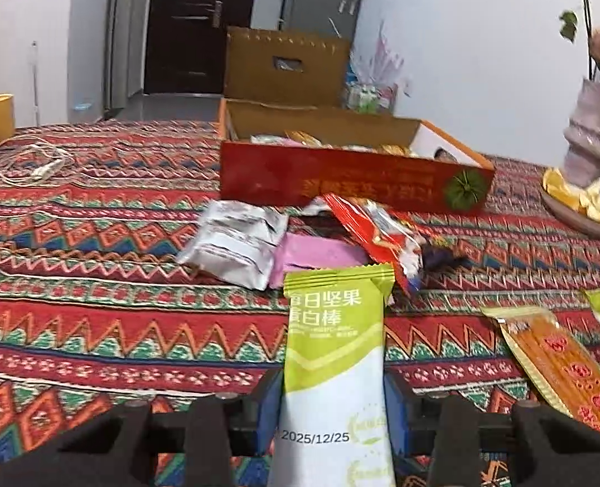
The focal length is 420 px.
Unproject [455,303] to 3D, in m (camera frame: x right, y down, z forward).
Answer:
(0.131, 0.050, 0.332)

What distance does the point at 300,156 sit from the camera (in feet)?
1.38

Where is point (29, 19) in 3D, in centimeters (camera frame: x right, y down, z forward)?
(-179.2, -149.3, 200.9)

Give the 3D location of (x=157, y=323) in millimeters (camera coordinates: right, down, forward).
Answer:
(-98, 53, 270)

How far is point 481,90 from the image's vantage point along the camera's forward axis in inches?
52.03

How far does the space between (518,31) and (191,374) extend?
54.23 inches

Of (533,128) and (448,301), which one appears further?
(533,128)

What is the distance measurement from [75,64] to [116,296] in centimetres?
286.6

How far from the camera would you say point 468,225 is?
0.47 meters

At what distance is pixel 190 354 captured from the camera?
0.25 m

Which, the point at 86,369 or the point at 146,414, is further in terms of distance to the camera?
the point at 86,369

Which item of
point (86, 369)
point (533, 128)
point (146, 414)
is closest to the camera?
point (146, 414)

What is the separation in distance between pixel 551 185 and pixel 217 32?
4.57 meters

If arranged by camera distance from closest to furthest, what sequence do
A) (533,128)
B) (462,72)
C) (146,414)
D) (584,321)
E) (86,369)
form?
(146,414), (86,369), (584,321), (533,128), (462,72)

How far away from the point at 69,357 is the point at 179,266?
12.6cm

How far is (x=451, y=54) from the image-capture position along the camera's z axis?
1.52 m

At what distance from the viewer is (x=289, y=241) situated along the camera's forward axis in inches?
13.59

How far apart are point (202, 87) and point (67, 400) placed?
191.32 inches

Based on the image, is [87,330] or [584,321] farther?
[584,321]

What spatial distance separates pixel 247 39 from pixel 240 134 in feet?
2.48

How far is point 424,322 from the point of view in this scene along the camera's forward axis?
1.002ft

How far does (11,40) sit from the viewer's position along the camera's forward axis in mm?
2039

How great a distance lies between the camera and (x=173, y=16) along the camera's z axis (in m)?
4.08
